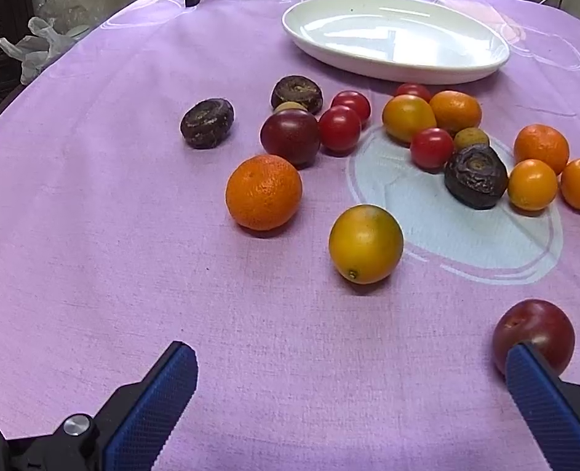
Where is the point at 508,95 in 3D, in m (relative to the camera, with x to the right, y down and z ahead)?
(0.221, -0.148, 0.325)

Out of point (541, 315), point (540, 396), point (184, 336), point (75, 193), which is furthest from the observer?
point (75, 193)

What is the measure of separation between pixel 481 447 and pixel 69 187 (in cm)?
30.6

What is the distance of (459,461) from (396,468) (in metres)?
0.03

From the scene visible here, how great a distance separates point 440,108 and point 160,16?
0.45 metres

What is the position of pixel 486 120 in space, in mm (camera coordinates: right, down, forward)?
(171, -104, 294)

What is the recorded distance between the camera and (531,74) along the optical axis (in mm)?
365

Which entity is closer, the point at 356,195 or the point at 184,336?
the point at 184,336

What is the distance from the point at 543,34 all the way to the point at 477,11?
0.12 meters

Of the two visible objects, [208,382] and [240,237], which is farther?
[240,237]

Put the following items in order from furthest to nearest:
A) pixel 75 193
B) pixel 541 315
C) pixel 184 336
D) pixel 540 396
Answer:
pixel 75 193, pixel 184 336, pixel 541 315, pixel 540 396

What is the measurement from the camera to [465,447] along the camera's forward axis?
0.13 meters

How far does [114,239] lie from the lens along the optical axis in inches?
8.66

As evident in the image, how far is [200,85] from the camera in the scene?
0.33m

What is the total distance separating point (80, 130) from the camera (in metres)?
0.30

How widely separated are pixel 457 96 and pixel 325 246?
16.1cm

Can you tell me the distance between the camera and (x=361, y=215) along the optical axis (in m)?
0.18

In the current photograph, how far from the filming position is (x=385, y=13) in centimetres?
43.7

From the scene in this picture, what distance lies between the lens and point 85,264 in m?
0.21

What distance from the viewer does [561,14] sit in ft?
1.77

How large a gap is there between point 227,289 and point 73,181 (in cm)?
16.2

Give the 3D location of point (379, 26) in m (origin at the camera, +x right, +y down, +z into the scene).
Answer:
(0.104, -0.266, 0.417)

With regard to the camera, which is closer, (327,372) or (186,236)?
(327,372)
